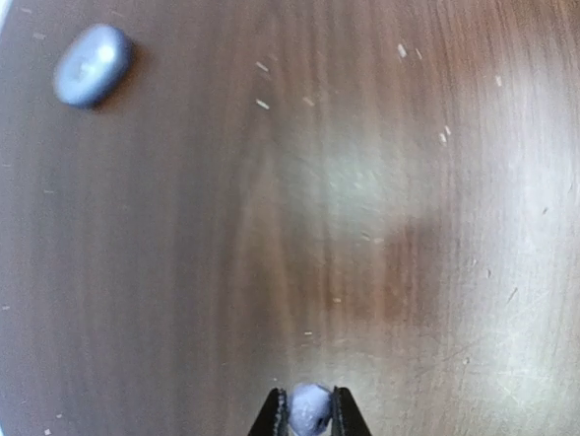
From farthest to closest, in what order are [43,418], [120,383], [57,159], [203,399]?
[43,418], [57,159], [120,383], [203,399]

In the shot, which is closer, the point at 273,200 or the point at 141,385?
the point at 273,200

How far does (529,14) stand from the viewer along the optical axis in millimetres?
122

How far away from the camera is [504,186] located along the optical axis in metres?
0.129

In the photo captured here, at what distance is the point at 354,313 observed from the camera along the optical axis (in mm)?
149

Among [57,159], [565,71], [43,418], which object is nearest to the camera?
[565,71]

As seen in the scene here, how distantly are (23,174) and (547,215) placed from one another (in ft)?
1.249

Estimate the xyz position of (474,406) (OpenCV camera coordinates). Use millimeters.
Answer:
(92, 94, 129)

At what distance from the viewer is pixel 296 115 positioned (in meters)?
0.158

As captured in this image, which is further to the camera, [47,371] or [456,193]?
[47,371]

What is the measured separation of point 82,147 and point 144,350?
14.8cm

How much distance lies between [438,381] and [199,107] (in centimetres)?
19.1

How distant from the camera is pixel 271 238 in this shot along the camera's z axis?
0.161 metres

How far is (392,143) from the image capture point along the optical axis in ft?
0.475

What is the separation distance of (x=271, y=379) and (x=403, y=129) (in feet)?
0.464

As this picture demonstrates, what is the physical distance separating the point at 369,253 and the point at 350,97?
7.4cm

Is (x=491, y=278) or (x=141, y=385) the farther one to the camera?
(x=141, y=385)

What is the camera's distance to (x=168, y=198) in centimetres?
18.0

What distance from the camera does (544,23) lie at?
119 mm

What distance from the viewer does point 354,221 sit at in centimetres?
15.0

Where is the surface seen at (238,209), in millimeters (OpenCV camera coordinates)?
(-26, -4, 167)

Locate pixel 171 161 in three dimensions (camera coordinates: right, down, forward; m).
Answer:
(-0.067, -0.032, 0.180)

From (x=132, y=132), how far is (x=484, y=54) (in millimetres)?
205
